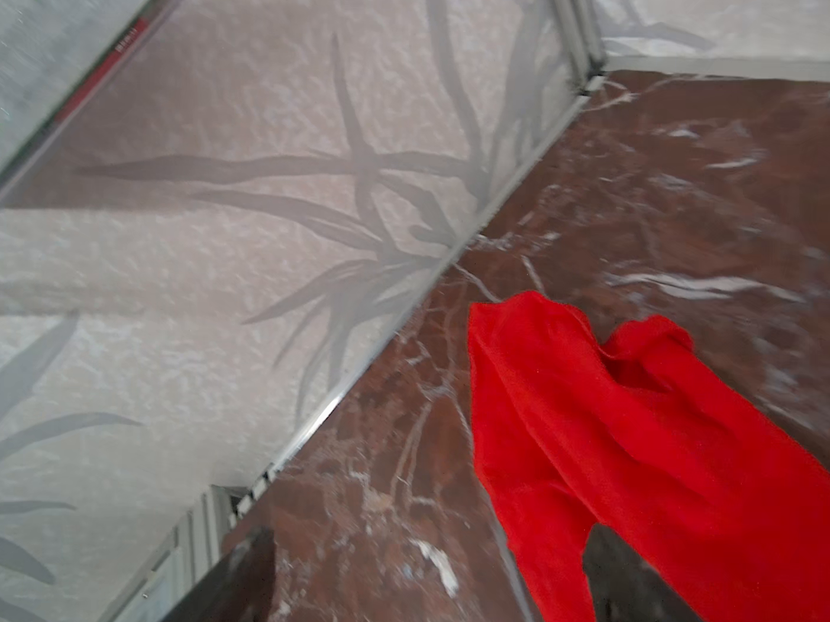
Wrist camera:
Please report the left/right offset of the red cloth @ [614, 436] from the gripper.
Roughly 12.7 cm to the right.
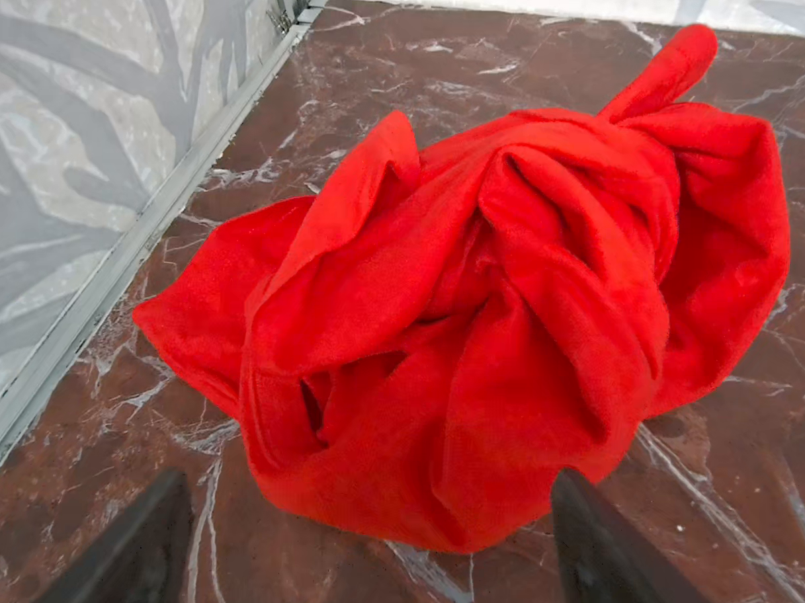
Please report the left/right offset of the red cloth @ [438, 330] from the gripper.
Roughly 2.7 cm to the right.
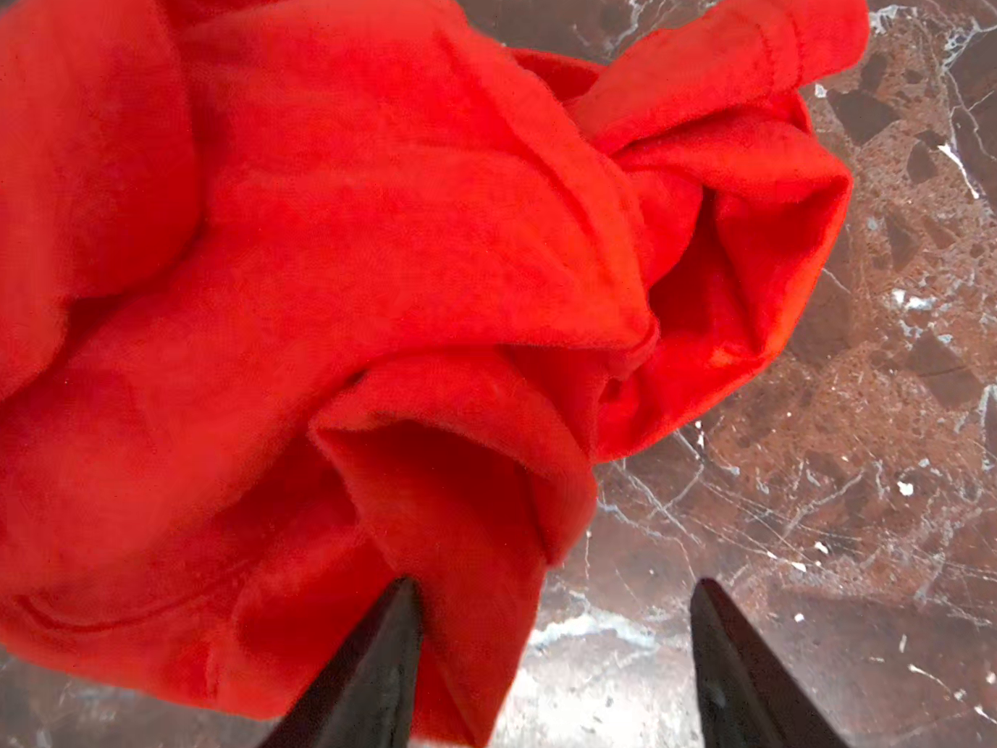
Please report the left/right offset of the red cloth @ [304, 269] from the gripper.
Roughly 4.3 cm to the left.
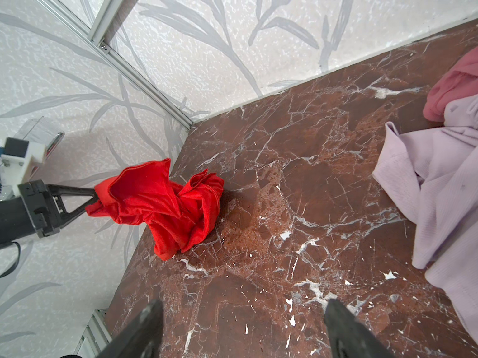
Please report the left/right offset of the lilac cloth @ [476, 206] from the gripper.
Roughly 21.6 cm to the right.
